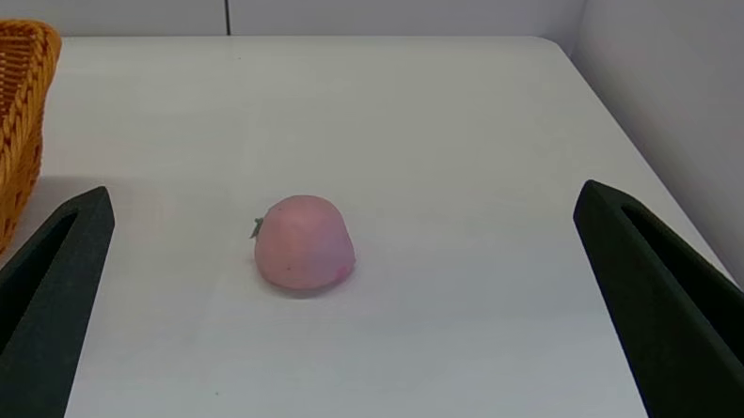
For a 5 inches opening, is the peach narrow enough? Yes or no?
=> Yes
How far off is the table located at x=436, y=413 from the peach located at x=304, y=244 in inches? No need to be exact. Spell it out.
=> Five inches
